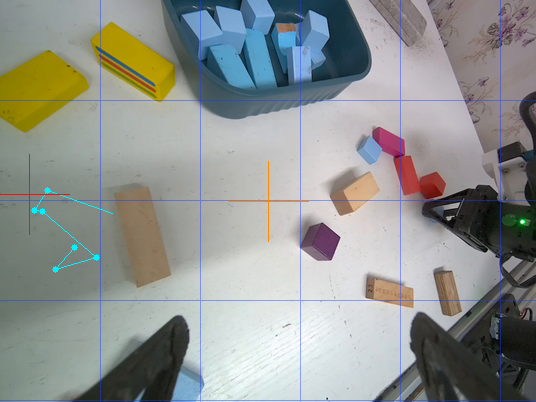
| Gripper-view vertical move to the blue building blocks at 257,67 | Up |
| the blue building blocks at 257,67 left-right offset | Left by 5 centimeters |
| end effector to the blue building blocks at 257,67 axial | 25 centimeters |
